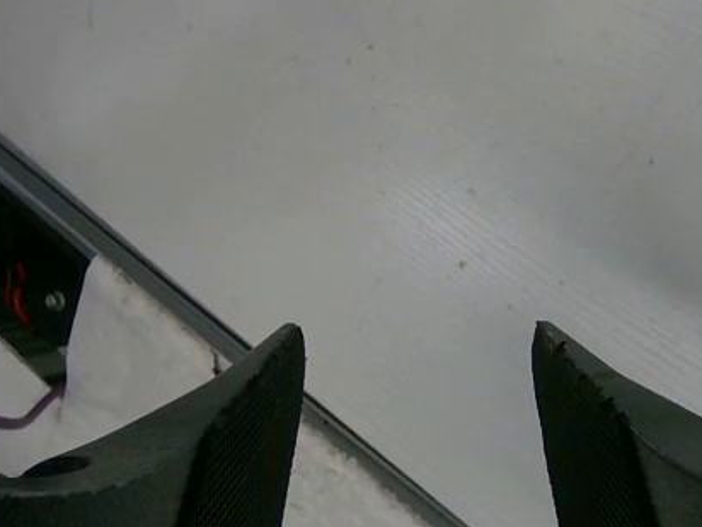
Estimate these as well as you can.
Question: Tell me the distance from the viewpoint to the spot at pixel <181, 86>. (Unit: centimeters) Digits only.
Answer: 42.6

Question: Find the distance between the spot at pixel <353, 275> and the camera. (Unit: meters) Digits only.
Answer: 0.363

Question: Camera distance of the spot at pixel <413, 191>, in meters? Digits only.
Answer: 0.338

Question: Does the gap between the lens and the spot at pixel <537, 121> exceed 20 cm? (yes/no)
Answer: Yes.

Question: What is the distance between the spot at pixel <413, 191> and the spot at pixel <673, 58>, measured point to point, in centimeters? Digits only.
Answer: 13.6

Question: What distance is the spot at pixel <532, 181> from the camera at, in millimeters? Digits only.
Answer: 301

